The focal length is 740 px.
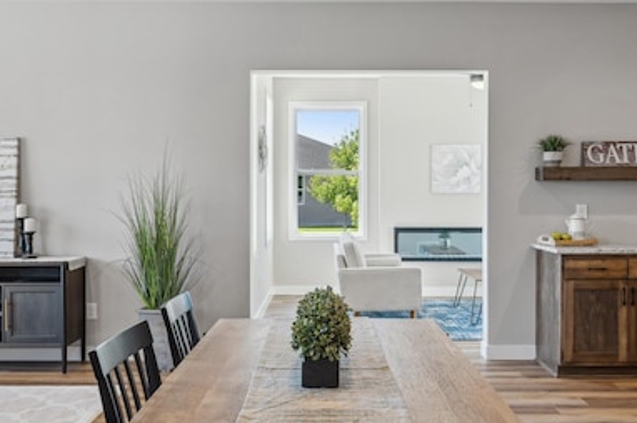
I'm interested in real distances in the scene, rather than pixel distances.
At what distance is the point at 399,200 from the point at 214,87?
4.20 metres

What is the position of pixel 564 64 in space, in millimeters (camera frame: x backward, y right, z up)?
(-5469, 1835, 1100)

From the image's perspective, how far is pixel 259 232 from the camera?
7.43m

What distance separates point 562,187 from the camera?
5466 mm

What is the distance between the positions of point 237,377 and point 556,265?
137 inches

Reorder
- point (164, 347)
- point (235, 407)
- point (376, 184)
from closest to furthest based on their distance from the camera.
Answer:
point (235, 407), point (164, 347), point (376, 184)

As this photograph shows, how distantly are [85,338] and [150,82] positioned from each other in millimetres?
1967

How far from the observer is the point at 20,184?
18.1 ft

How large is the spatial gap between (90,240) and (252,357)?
11.6ft

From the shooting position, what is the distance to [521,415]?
414cm

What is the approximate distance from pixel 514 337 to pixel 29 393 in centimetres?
337

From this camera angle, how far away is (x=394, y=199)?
9.21m

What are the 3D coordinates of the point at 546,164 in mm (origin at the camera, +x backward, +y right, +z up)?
(-5398, 1673, 349)

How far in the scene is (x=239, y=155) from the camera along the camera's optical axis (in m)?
5.53

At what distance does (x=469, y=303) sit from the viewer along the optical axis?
27.3ft

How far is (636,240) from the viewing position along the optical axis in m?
5.49

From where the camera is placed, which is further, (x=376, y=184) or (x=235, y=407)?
(x=376, y=184)

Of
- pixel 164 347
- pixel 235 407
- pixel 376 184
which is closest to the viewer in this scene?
pixel 235 407

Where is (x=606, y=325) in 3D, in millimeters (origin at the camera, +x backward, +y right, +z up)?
(-4972, 1947, -773)

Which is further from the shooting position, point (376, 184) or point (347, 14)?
point (376, 184)

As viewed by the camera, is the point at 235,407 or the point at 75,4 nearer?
the point at 235,407

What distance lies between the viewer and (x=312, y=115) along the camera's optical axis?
9134mm

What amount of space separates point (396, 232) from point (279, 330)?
658cm
